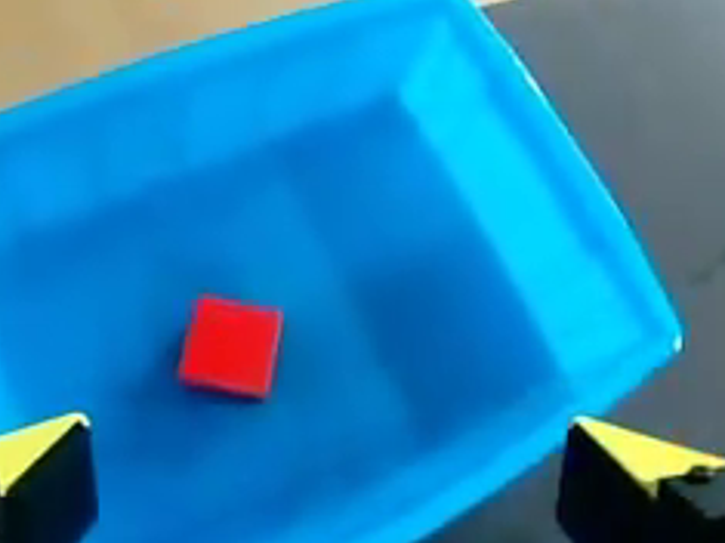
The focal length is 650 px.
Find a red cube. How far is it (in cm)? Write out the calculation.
Pixel: (229, 337)
Edge pixels: (185, 338), (276, 356)
Span in pixels = sqrt((276 - 185)^2 + (356 - 338)^2) = 93 px
Real span: about 3.0 cm
Distance from the camera = focal length * real span / span in pixels = 650 * 3.0 / 93 = 21.0 cm
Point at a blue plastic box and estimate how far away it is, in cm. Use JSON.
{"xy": [353, 168], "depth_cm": 28.0}
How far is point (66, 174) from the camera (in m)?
0.218
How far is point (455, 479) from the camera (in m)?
0.173
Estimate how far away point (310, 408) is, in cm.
23.4
